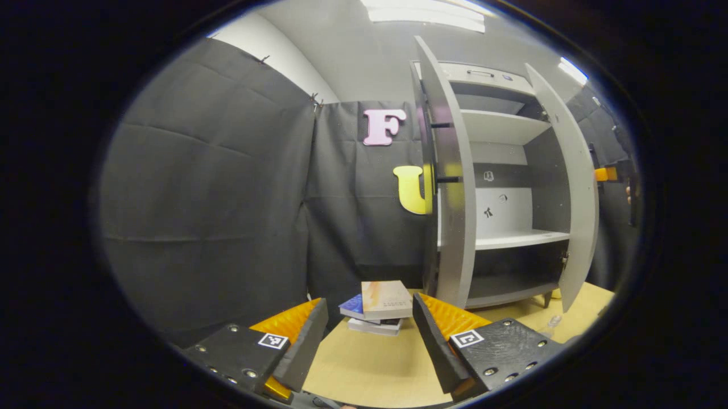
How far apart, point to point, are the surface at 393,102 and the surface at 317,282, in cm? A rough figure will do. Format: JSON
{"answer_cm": 150}
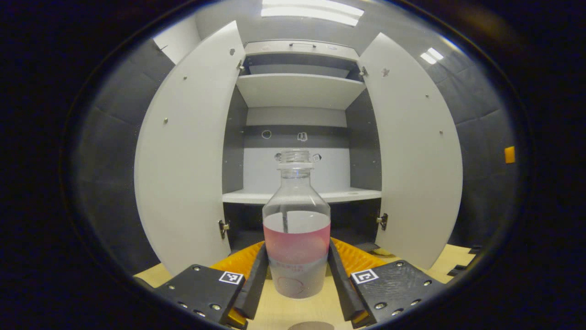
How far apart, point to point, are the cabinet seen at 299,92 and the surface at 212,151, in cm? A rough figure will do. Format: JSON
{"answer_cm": 45}
